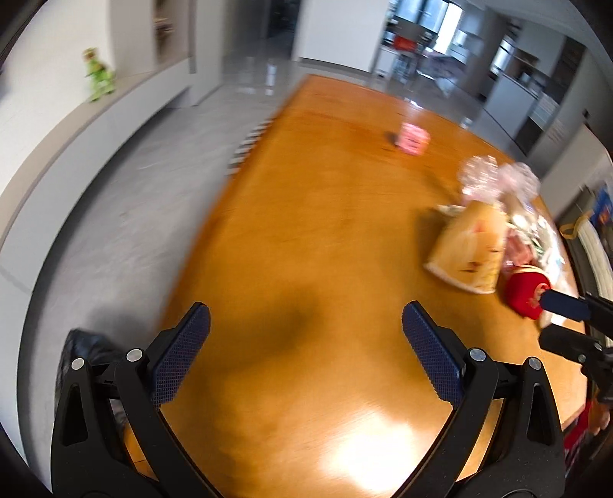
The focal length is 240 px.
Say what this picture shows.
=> A black two-fingered gripper is held over a shiny orange-brown wooden table with a cluster of packaged items along its right side.
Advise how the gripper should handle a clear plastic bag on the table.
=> Pinch it gently to avoid tearing.
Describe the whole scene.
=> A long, glossy wooden table stretches away from the camera across a room with a grey, shiny floor. Bagged items and a red object are gathered on the right side of the table, and a small pink item sits farther back. A white ledge with a small green figure runs along the left, and the far background is blurry.
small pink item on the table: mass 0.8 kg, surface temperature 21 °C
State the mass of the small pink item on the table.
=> 0.8 kg
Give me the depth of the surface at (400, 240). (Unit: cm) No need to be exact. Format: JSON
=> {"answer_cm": 23}
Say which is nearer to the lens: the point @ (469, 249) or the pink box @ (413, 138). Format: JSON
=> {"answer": "point @ (469, 249)"}
